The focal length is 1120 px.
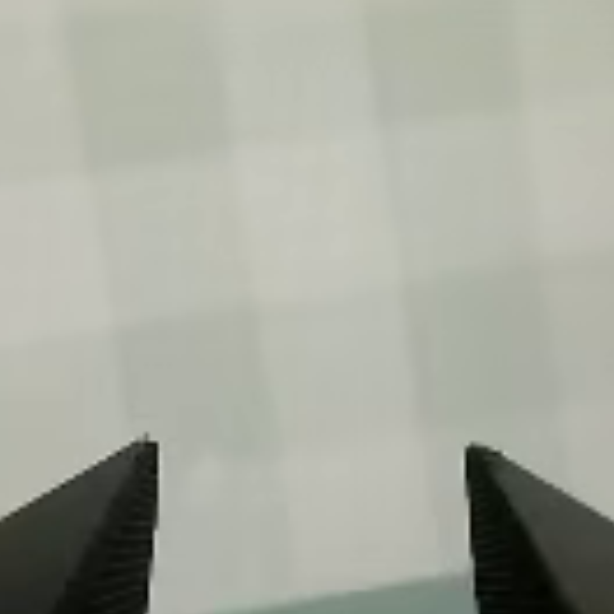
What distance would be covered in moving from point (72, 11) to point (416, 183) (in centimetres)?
10.0

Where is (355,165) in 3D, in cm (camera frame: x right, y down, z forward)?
(1.3, -3.8, 29.8)

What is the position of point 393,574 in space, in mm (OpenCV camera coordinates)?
(24, 74, 308)

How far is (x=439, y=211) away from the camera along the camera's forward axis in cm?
30.0

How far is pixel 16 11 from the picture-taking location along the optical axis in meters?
0.290

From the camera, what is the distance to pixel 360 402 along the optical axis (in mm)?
304

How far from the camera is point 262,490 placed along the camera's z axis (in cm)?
30.5

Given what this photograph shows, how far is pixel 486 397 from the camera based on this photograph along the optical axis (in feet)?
1.002

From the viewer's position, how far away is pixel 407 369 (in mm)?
304

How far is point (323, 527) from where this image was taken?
306mm

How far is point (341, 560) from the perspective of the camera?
30.7cm

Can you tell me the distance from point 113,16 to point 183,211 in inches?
2.11

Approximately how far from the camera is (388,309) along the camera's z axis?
0.992 ft

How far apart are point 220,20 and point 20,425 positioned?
0.393ft

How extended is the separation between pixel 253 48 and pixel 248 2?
0.47 inches

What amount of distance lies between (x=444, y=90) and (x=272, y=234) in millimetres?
60

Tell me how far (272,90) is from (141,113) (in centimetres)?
3.5

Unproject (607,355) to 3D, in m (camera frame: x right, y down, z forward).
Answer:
(0.082, 0.013, 0.306)
